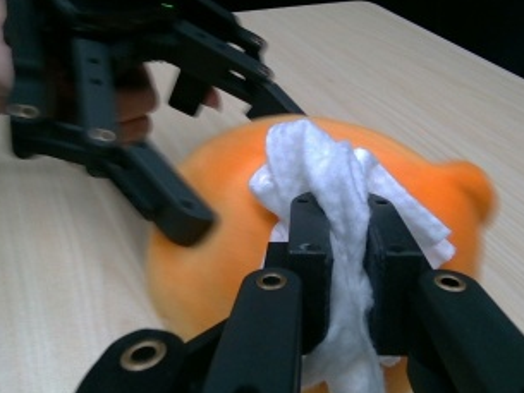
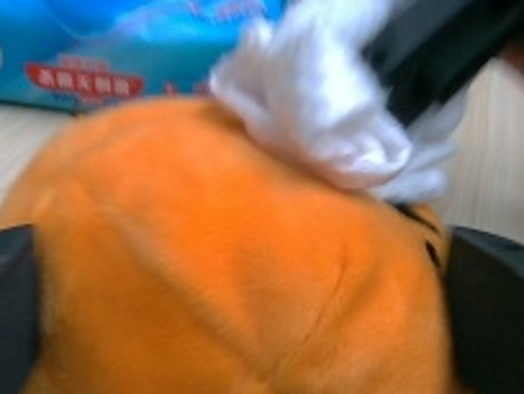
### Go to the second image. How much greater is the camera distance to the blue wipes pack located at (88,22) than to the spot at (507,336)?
18.4 cm

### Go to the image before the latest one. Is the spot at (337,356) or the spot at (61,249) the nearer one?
the spot at (337,356)

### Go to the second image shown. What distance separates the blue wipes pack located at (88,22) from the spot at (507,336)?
24.1 cm

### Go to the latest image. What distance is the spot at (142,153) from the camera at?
8.6 cm

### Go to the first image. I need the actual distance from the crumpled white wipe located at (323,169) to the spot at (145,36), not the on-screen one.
11.6 cm

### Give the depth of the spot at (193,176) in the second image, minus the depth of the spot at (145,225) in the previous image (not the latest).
-17.1 cm

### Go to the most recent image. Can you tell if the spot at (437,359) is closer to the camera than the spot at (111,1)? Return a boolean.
true

